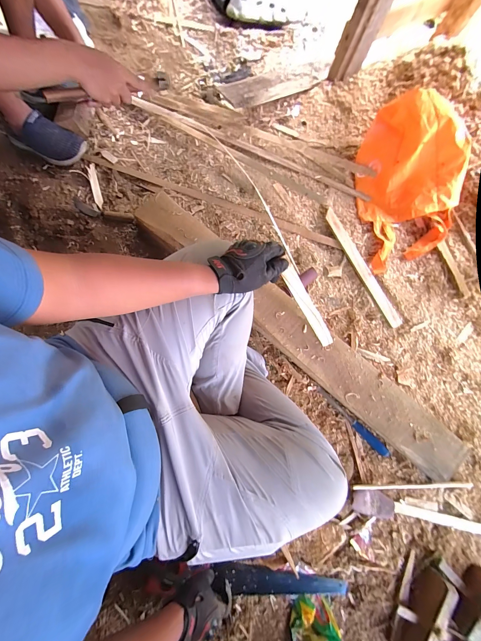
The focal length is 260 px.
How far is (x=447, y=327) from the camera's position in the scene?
0.831 metres

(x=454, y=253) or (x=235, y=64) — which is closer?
(x=454, y=253)

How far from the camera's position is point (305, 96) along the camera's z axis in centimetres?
96.4

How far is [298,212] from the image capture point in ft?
2.873

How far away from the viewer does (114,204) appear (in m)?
0.812

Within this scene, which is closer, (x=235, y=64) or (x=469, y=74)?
(x=469, y=74)

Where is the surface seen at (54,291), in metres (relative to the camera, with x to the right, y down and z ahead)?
(-0.252, -0.037, 0.329)

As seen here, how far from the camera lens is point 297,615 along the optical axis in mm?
577

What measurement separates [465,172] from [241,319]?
2.645 feet

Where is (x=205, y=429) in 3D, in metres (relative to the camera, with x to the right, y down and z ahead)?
(-0.065, 0.192, 0.437)

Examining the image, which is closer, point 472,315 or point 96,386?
point 96,386

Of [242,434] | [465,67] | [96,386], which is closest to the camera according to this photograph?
[96,386]

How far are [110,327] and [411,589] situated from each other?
0.906 meters

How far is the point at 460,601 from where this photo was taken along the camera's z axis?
59.1cm

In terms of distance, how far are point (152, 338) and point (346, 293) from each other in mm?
617

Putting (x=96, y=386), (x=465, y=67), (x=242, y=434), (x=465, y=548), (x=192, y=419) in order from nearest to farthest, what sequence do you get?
(x=96, y=386), (x=192, y=419), (x=242, y=434), (x=465, y=548), (x=465, y=67)

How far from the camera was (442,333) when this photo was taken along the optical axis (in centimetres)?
82.2

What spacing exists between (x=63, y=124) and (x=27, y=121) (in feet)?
0.319

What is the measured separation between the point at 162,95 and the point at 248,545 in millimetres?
1249

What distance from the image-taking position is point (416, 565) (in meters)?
0.619

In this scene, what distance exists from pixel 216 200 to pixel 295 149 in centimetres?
31.6

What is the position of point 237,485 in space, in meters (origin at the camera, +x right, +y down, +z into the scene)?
(-0.008, 0.282, 0.422)

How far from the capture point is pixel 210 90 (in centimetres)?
92.8
